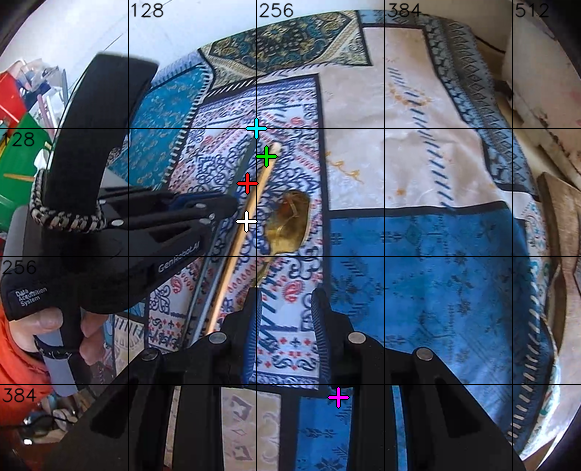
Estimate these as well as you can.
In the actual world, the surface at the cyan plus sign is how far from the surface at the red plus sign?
Around 7.2cm
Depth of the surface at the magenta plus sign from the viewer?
Around 12.8cm
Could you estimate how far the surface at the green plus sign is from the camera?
Around 20.9cm
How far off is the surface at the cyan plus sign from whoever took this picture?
Around 22.4cm
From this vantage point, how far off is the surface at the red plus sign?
Around 20.2cm
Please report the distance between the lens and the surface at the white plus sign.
Around 18.5cm
